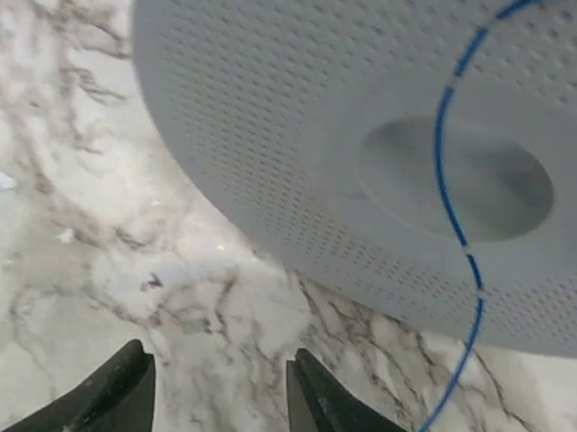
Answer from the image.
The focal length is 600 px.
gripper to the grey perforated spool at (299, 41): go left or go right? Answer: Right
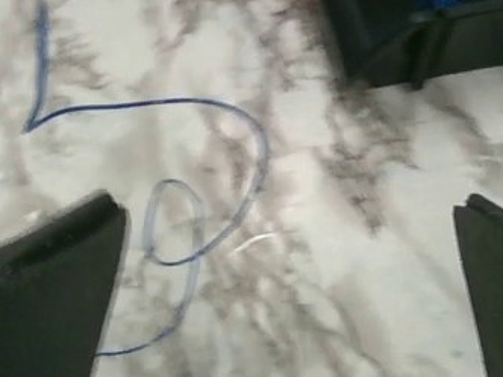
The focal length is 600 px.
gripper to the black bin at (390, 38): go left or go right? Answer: Right
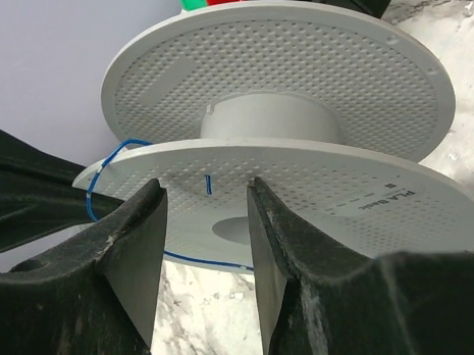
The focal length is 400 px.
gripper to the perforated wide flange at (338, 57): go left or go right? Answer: Right
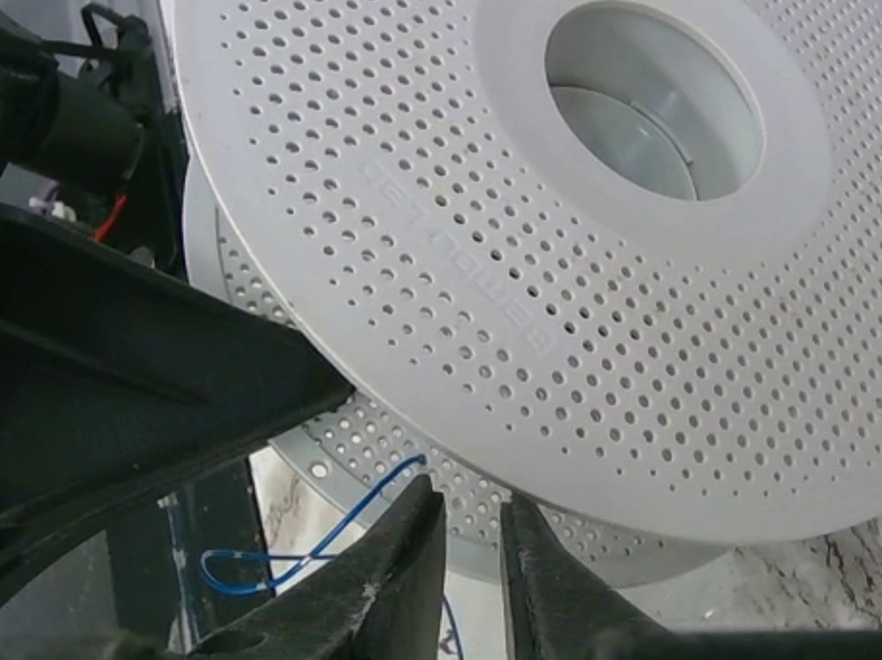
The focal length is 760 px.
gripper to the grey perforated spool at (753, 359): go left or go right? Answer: Right
